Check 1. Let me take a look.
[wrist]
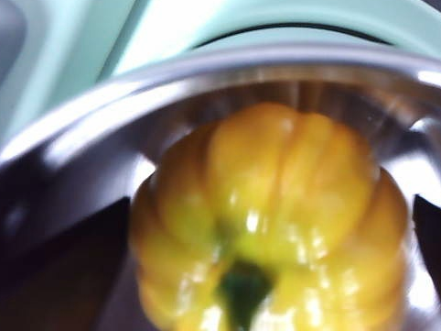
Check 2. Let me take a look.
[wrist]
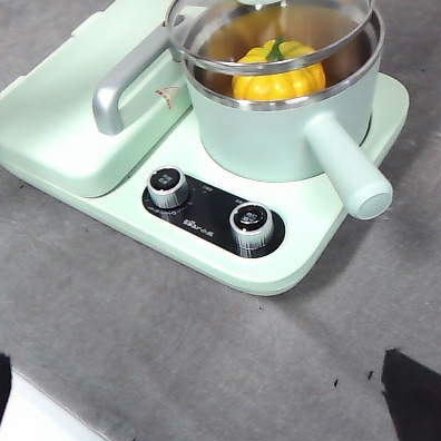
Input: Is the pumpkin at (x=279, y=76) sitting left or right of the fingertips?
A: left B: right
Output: B
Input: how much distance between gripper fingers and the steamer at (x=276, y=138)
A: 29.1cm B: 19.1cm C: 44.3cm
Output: A
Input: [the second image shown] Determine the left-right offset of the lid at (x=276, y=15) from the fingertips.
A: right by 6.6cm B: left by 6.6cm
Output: A
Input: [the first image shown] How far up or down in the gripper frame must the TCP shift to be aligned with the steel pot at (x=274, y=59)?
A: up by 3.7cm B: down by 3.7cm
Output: A
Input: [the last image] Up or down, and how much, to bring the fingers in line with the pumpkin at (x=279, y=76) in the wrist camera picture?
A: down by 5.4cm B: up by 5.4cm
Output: B
